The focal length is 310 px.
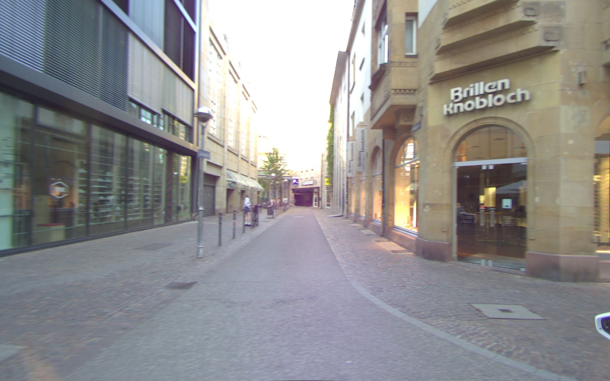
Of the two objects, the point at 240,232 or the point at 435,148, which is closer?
the point at 435,148

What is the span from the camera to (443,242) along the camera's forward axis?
7336mm

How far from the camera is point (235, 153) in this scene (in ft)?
99.2

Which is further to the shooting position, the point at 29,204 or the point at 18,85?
the point at 29,204

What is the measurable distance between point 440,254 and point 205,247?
21.3 ft

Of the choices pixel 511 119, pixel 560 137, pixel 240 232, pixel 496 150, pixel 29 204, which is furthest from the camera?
pixel 240 232

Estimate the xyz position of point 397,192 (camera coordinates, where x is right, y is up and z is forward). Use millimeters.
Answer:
(3307, 7, 11508)

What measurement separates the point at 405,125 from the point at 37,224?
35.5 feet

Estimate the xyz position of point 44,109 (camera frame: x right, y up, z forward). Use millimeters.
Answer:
(-7302, 2241, 8709)

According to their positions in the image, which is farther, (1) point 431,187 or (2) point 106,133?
(2) point 106,133

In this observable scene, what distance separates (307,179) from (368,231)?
38.8 m

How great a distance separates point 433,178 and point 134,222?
43.6 feet

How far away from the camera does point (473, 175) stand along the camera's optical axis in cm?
2355

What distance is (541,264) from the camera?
599cm

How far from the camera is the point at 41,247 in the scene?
8.30 metres

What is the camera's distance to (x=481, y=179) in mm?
19007

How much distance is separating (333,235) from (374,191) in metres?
4.32

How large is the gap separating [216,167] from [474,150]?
1895cm

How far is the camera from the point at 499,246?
9.76 m

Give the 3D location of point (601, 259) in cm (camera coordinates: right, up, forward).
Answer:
(559, -122, 595)

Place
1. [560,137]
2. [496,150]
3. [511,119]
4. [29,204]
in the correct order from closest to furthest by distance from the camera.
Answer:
[560,137] < [511,119] < [29,204] < [496,150]

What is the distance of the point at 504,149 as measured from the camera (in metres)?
10.6

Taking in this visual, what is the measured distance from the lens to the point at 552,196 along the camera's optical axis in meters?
5.93
